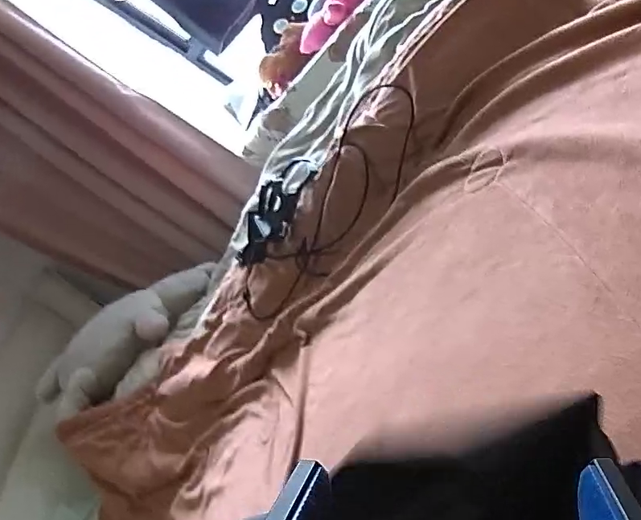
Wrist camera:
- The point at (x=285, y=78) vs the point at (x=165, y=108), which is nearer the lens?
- The nearer one is the point at (x=165, y=108).
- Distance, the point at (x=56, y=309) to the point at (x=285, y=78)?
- 1.189 m
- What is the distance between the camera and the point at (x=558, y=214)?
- The camera is 0.303 m from the point at (x=558, y=214).
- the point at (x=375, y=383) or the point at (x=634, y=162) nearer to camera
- The point at (x=634, y=162), it seems.
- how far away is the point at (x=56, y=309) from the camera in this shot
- Depth: 1.726 m.
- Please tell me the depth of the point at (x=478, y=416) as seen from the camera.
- It's roughly 0.254 m from the lens.
